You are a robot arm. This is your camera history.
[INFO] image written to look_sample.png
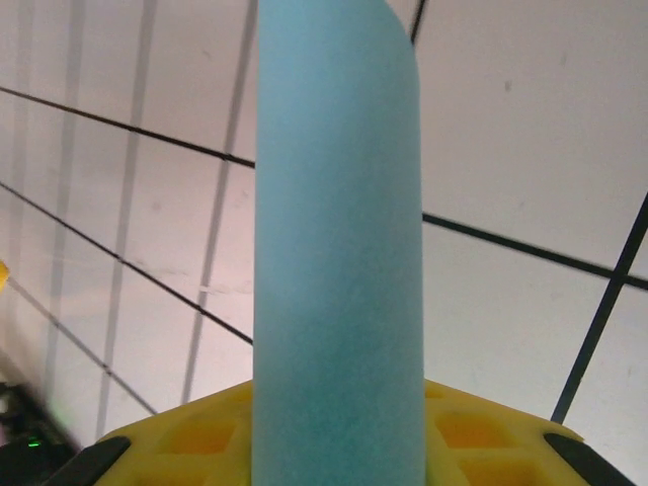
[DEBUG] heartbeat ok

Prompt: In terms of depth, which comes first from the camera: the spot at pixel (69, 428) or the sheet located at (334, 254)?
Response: The sheet located at (334, 254).

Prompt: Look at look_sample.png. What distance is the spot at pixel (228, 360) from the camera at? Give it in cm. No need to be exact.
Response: 25 cm.

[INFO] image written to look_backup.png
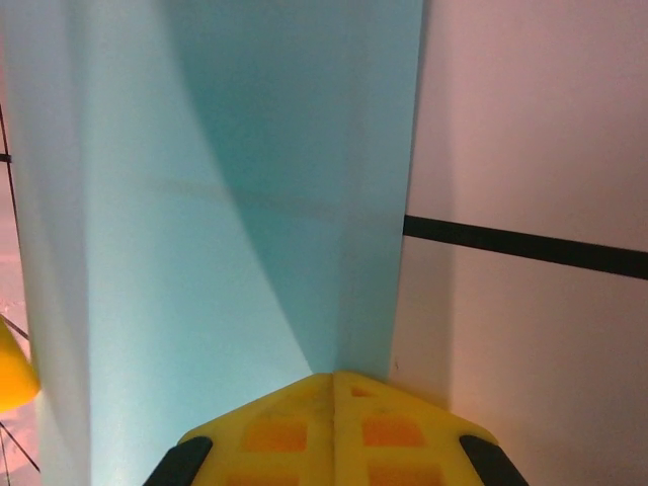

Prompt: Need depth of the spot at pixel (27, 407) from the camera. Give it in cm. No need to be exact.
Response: 25 cm.

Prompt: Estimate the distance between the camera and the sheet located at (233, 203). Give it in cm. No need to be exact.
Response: 10 cm.

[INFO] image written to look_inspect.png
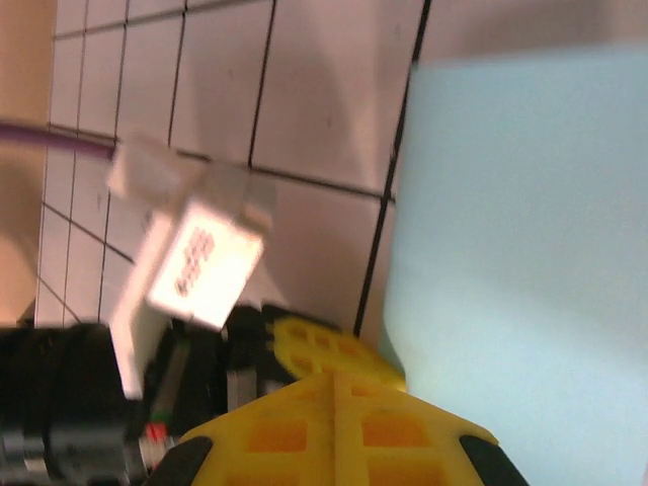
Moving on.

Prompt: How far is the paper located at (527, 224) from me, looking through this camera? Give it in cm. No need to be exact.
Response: 14 cm.

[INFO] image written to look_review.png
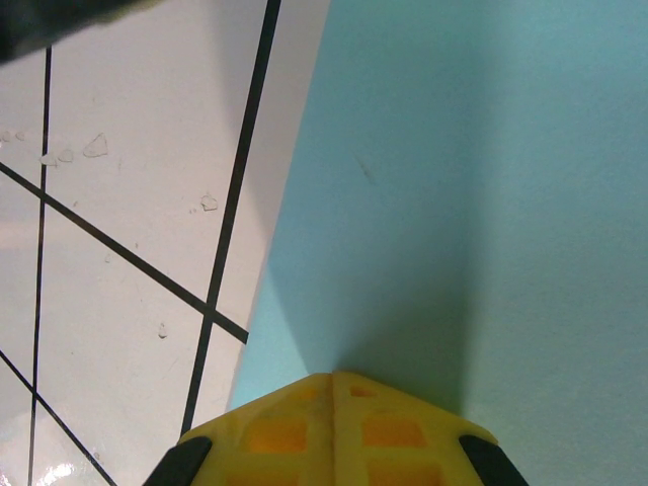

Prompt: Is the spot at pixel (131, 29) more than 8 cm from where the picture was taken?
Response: Yes.

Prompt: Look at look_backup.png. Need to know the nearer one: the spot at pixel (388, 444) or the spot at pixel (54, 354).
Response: The spot at pixel (388, 444).

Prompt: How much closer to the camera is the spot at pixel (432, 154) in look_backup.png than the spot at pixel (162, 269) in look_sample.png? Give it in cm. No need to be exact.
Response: 21 cm.

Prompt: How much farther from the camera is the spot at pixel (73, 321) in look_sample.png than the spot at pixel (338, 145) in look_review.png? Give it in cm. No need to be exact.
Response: 28 cm.

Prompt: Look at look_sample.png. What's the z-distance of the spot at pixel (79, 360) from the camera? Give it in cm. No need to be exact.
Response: 36 cm.

